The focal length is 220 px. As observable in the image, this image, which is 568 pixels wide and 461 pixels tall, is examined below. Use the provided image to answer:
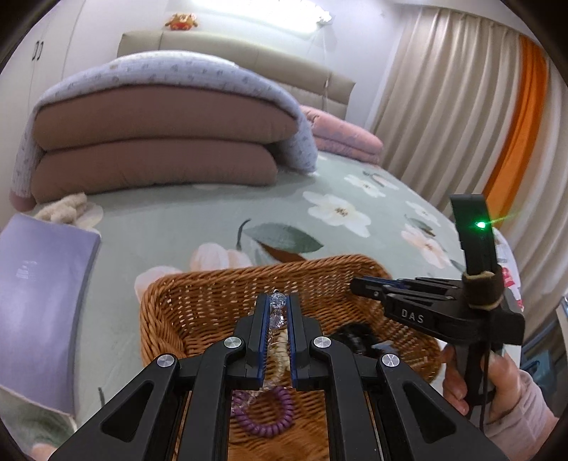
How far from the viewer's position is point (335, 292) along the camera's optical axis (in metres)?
0.276

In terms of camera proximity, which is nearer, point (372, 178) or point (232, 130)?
point (232, 130)

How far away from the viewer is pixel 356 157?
1.249 metres

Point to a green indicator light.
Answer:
(480, 224)

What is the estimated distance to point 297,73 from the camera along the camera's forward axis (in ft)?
4.106

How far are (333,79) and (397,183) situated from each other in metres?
1.029

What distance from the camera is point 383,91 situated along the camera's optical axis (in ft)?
5.433

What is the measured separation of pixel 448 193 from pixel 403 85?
111.9 cm

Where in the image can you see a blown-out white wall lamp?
(280, 15)

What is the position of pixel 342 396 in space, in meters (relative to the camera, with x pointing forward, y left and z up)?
(0.051, -0.018, -0.045)

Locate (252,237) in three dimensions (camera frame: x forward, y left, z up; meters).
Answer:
(0.358, 0.044, 0.009)

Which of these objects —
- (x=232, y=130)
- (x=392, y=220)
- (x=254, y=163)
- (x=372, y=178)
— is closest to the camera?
(x=232, y=130)

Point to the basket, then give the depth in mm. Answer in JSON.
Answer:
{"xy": [220, 294], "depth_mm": 198}

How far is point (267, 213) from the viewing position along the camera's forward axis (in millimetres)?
433

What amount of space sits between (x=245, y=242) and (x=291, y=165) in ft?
1.319

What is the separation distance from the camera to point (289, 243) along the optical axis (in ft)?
1.229

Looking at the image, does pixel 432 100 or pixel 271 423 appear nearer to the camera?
pixel 271 423

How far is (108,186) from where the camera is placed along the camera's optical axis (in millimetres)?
325

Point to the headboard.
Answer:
(248, 54)

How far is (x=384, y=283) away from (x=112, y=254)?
343mm

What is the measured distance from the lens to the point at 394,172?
5.759 ft
